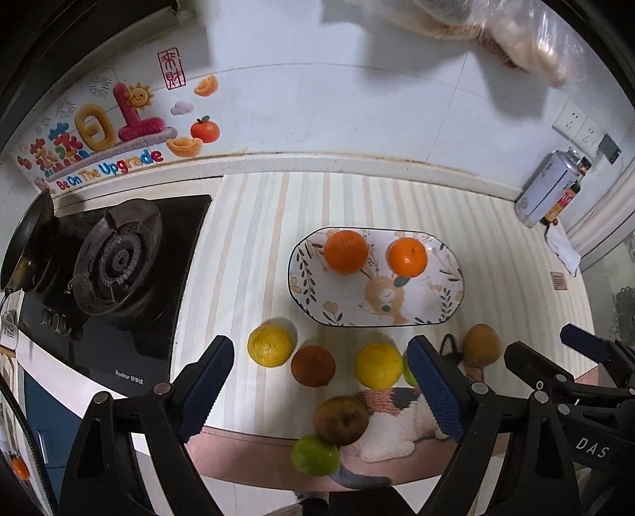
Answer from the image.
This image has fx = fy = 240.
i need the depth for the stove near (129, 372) 11.3 inches
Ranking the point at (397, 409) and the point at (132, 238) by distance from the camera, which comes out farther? the point at (132, 238)
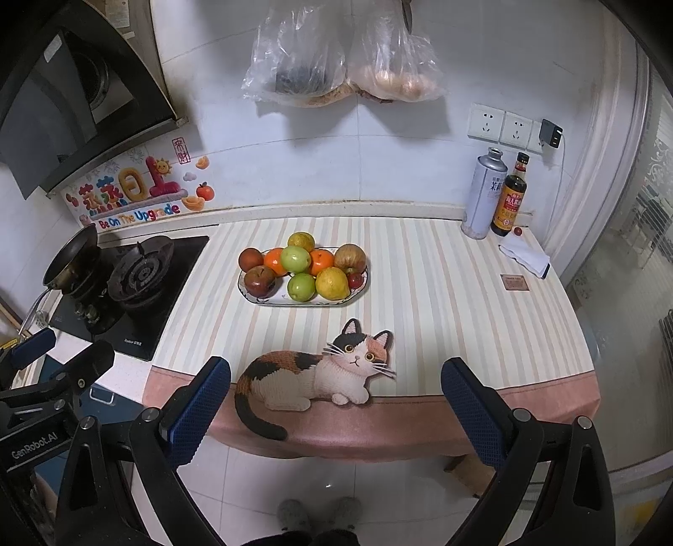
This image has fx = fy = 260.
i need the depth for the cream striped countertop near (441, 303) 20.0 inches
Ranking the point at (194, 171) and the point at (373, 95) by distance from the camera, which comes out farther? the point at (194, 171)
